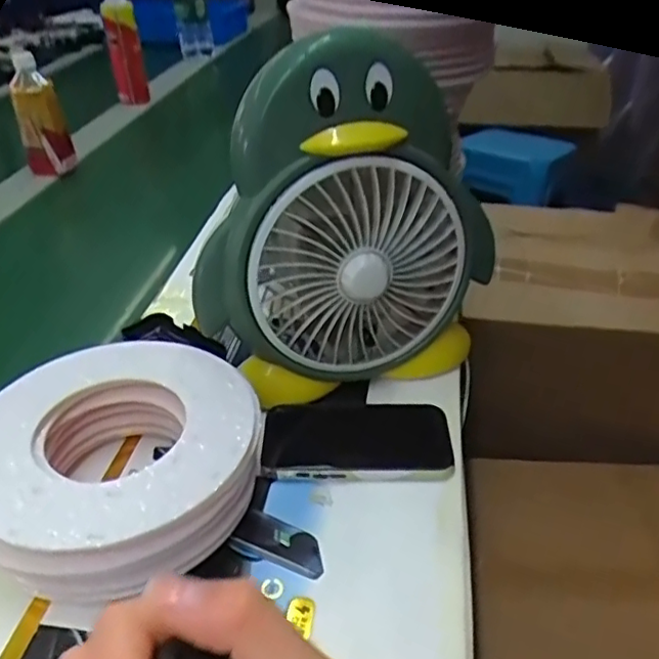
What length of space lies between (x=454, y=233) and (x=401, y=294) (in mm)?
68

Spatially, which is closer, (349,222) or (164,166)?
(349,222)

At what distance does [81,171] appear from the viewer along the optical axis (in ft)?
4.134

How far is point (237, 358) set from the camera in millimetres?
622

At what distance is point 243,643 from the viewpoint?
173 mm

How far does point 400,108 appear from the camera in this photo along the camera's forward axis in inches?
21.85

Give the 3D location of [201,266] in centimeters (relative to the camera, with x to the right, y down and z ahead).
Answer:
(-10.5, -5.1, 51.9)

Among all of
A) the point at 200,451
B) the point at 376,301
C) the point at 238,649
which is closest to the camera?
the point at 238,649

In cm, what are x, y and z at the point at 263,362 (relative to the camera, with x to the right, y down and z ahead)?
(-5.8, 2.9, 55.6)

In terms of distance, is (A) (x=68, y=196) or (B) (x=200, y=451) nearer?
(B) (x=200, y=451)

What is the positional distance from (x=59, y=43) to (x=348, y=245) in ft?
7.038

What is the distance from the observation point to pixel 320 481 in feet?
1.606

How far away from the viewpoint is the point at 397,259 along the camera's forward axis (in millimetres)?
517

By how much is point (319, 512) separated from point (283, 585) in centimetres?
6.4

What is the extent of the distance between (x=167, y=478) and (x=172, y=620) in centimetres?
23.6

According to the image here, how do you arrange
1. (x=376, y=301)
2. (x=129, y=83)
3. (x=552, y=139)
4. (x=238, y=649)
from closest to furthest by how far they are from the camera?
(x=238, y=649)
(x=376, y=301)
(x=129, y=83)
(x=552, y=139)

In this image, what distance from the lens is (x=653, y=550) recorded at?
2.953ft

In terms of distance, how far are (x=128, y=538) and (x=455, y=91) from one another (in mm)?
591

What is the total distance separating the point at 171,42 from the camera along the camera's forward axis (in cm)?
200.4

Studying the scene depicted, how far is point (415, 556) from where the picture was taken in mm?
437

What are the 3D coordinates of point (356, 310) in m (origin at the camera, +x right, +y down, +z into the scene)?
(0.023, -0.016, 0.538)

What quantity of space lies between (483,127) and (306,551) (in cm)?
156.9

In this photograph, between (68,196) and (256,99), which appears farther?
(68,196)
